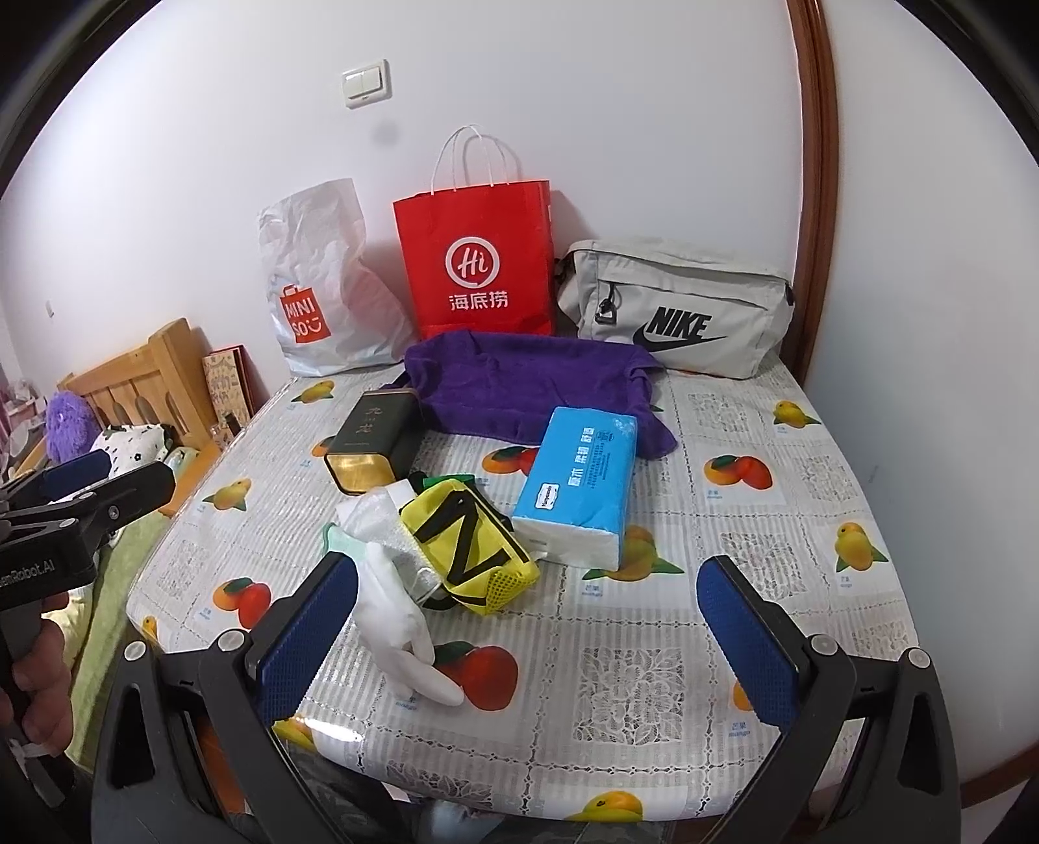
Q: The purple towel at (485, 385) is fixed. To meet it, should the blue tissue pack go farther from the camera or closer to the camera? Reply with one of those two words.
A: farther
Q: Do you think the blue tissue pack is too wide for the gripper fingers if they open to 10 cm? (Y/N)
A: N.
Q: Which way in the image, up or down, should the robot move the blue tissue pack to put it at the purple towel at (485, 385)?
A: up
